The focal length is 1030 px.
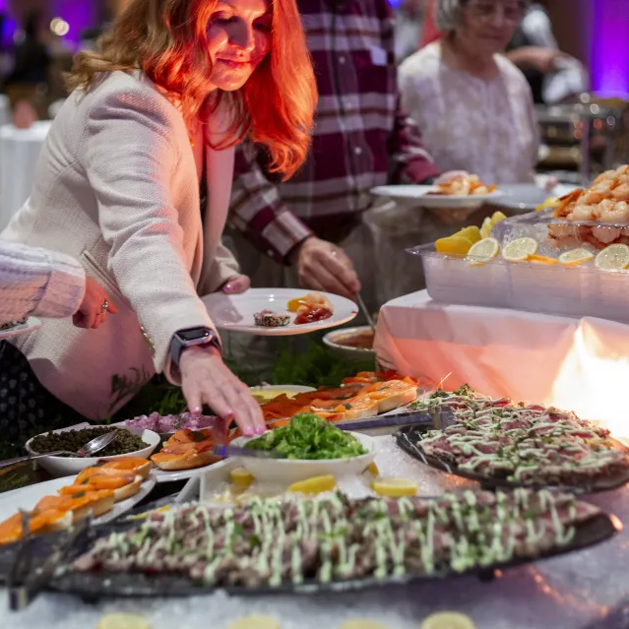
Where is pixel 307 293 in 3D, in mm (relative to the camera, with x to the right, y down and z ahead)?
(-14, -42, 2087)

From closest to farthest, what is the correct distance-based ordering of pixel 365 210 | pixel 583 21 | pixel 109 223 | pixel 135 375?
pixel 109 223, pixel 135 375, pixel 365 210, pixel 583 21

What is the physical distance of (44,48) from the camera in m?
11.3

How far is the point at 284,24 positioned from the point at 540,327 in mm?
708

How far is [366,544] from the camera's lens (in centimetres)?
117

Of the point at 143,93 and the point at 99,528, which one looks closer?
the point at 99,528

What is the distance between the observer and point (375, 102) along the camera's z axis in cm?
305

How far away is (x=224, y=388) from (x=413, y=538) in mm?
369

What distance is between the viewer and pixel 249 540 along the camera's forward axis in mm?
1199

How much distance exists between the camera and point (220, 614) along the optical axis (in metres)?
1.12

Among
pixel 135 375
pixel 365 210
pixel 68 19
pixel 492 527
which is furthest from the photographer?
pixel 68 19

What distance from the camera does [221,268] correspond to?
2.16m

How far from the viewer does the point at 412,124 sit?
10.4 feet

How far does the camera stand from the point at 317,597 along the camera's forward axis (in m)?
1.15

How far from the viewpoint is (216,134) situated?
200 centimetres

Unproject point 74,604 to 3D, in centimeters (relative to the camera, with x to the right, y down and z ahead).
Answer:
(-27, 32, 114)

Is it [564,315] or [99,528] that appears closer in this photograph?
[99,528]

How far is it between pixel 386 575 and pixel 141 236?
2.45 ft

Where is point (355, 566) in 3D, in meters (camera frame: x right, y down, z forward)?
(0.05, 0.27, 1.13)

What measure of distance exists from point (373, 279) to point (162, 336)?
171cm

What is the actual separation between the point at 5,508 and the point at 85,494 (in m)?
0.12

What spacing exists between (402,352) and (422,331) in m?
0.07
